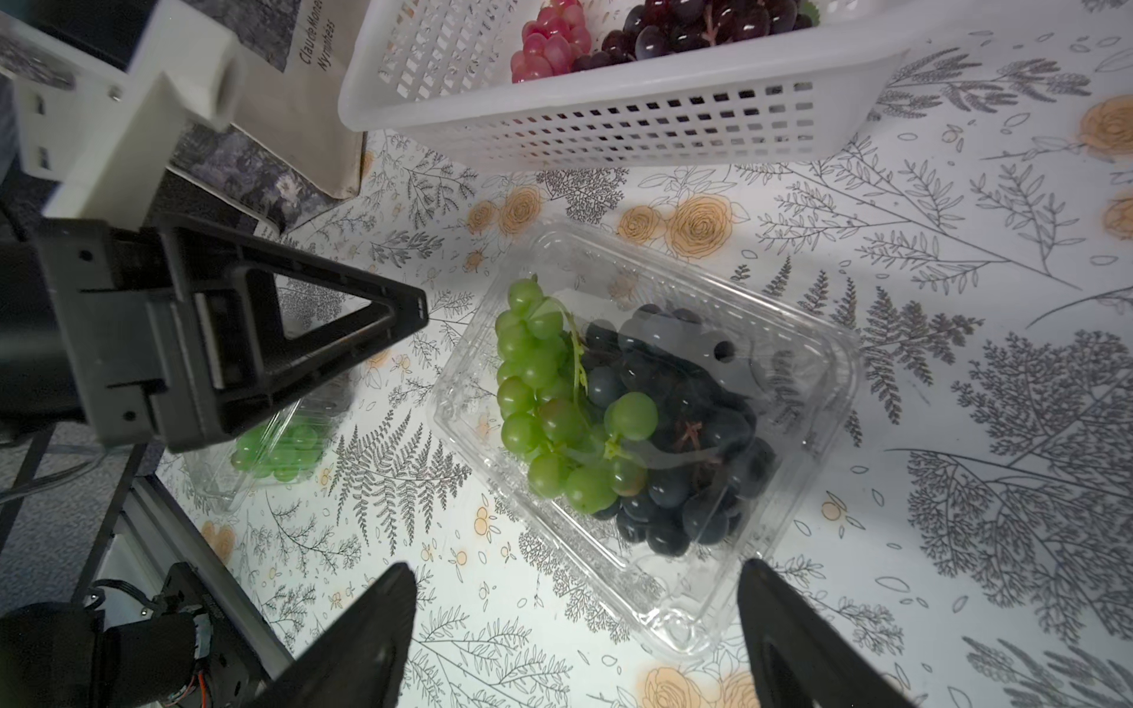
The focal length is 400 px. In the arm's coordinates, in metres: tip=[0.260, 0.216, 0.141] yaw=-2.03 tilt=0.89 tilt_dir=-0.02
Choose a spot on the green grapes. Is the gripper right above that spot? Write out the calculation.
Green grapes: at (551, 416)
Going straight down, the gripper lands at: (672, 545)
Gap right in the image: about -0.047 m
Gap up in the image: about 0.053 m
Image right, in the arm's axes = (cos(yaw), sin(yaw)) = (cos(-2.03), sin(-2.03)) = (-0.443, -0.896)
Image up, in the arm's axes = (-sin(yaw), cos(yaw)) = (0.896, -0.443)
Move = gap right * image right + gap up * image up = -0.047 * (-0.443, -0.896) + 0.053 * (0.896, -0.443) = (0.068, 0.019) m
New position = tip + move = (0.260, 0.216) + (0.068, 0.019) = (0.328, 0.235) m
Length of the move = sqrt(0.068^2 + 0.019^2) = 0.071 m
Lined up (within 0.02 m)? 0.071 >= 0.02, so no
